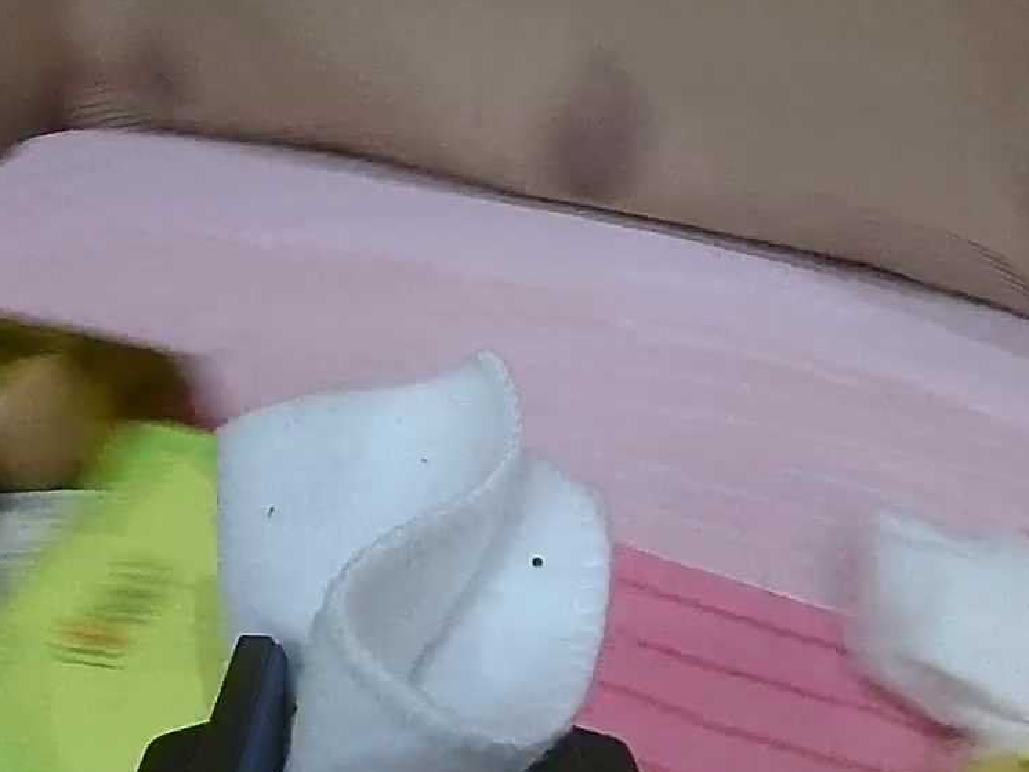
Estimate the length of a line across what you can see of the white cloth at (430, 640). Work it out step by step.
True size ~ 3.8 cm
Edges: (297, 669), (605, 604)
Apparent size = sqrt((605 - 297)**2 + (669 - 604)**2) = 315 px
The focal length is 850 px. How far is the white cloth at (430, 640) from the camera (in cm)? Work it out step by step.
Depth = focal length * true size / apparent size = 850 * 3.8 / 315 = 10.3 cm
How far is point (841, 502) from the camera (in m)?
0.28
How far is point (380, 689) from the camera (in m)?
0.09
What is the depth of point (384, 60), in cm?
43.5
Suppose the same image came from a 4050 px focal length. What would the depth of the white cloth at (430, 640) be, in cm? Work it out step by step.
Depth = focal length * true size / apparent size = 4050 * 3.8 / 315 = 48.9 cm
